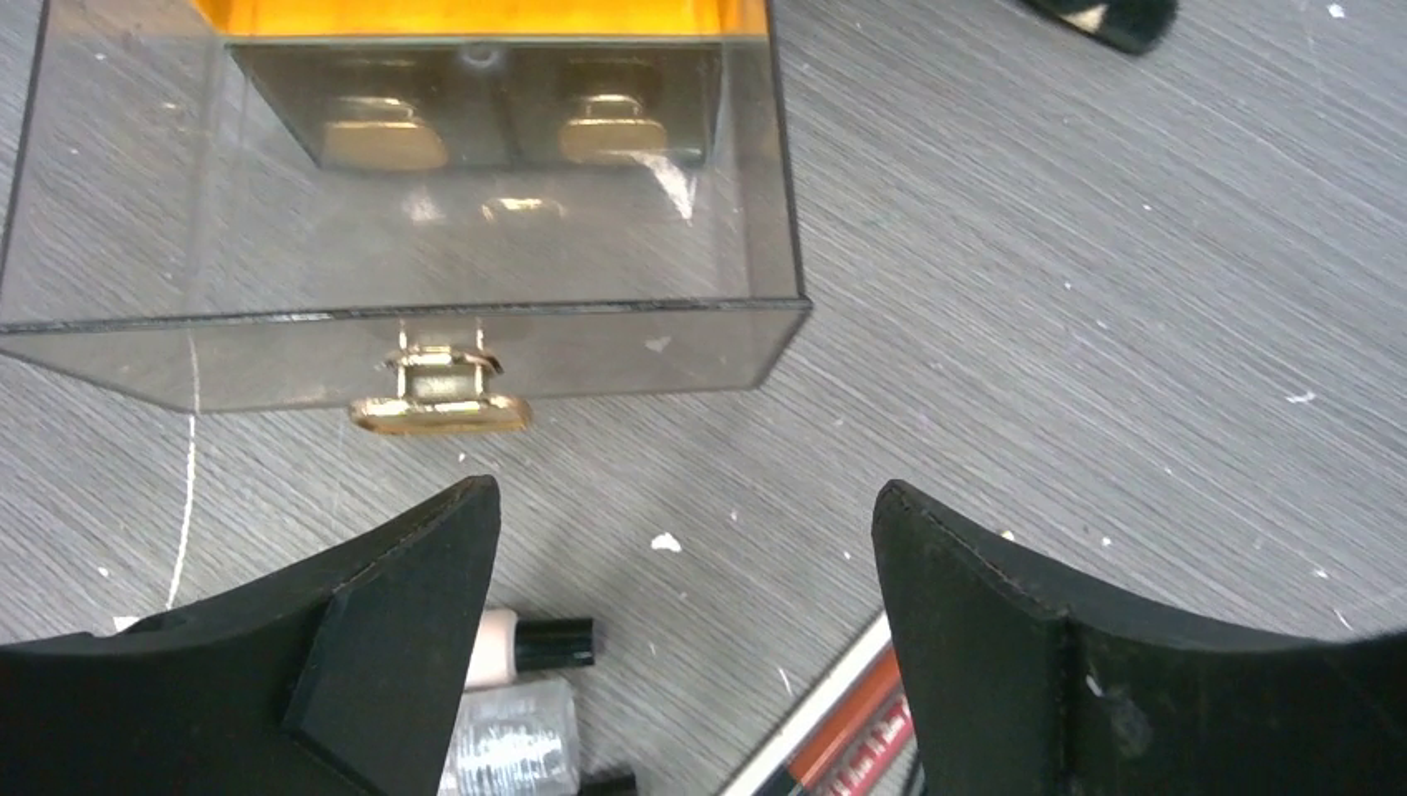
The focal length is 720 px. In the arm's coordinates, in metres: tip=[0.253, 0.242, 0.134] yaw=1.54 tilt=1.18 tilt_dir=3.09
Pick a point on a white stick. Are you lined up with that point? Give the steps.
White stick: pixel (769, 758)
Going straight down, the gripper lands at: (666, 555)
Offset right in the image ~ 0.035 m
Offset up in the image ~ -0.069 m
Image right, in the arm's axes = (cos(yaw), sin(yaw)) = (cos(1.54), sin(1.54)) = (0.031, 1.000)
Image up, in the arm's axes = (-sin(yaw), cos(yaw)) = (-1.000, 0.031)
Move = offset right * image right + offset up * image up = 0.035 * (0.031, 1.000) + (-0.069) * (-1.000, 0.031) = (0.070, 0.033) m
Target = tip + move = (0.253, 0.242) + (0.070, 0.033) = (0.323, 0.275) m
Distance to move = sqrt(0.070**2 + 0.033**2) = 0.077 m
Lined up (within 0.02 m)? 0.077 >= 0.02, so no
